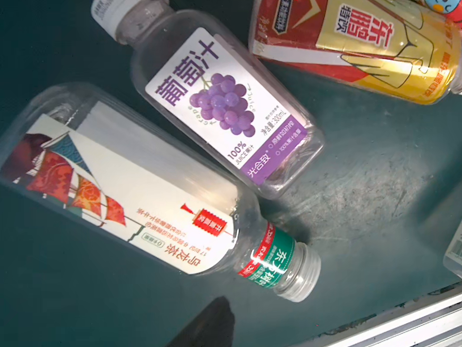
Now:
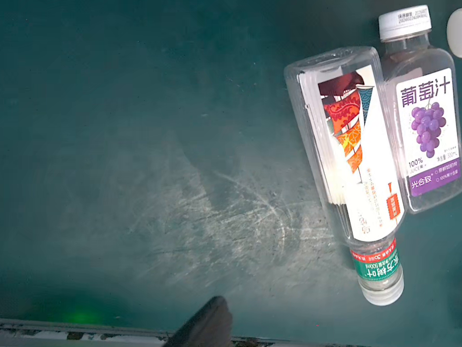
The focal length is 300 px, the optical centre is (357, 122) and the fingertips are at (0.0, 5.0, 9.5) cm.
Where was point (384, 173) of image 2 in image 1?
[168, 201]
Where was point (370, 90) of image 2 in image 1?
[66, 139]
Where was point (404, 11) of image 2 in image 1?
[95, 4]
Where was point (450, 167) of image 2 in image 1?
[286, 130]
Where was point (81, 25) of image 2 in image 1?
out of view
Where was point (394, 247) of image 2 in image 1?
[267, 248]
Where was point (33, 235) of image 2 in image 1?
out of view
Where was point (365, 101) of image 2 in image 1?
[70, 153]
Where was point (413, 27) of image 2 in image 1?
[118, 13]
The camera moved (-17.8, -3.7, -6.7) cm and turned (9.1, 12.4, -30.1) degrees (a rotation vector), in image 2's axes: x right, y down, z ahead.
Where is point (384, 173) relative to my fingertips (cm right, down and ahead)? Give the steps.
Match in image 1: (168, 201)
Lens distortion: small
With the camera's turn undone = (168, 201) rotated by (-9.1, -12.4, 30.1) degrees = (22, 121)
Shift in x = 22 − 384 = -362 px
Pixels from centre = 22 − 357 = -335 px
Depth = (focal length × move right − pixels from centre × move ahead) / shift = (300 × (-17.8) − (-335) × (-6.7)) / (-362) = (-5340 − 2244.5) / (-362) = -7584.5 / (-362) = 21.0 cm
Right of the camera ≈ 1.9 cm
Down from the camera ≈ 3.3 cm
From the fingertips = (right, down, depth) − fingertips = (1.9, 3.3, 21.0) − (0.0, 5.0, 9.5) = (1.9, -1.7, 11.5) cm
Would the fingertips close on that exact spot? no
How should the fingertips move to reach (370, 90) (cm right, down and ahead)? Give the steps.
Match in image 1: (66, 139)
Lens distortion: small
With the camera's turn undone = (66, 139) rotated by (-9.1, -12.4, 30.1) degrees = (-54, -12)
Shift in x = -54 − 370 = -424 px
Pixels from centre = -54 − 357 = -411 px
Depth = (focal length × move right − pixels from centre × move ahead) / shift = (300 × (-17.8) − (-411) × (-6.7)) / (-424) = (-5340 − 2753.7) / (-424) = -8093.7 / (-424) = 19.1 cm
Right of the camera = (x − centre x) × depth / focal length = (370 − 357) × 19.1 / 300 = 0.8 cm
Down from the camera = (y − centre y) × depth / focal length = (90 − 122) × 19.1 / 300 = -2.0 cm
From the fingertips = (right, down, depth) − fingertips = (0.8, -2.0, 19.1) − (0.0, 5.0, 9.5) = (0.8, -7.0, 9.6) cm
Would the fingertips close on that exact spot? no
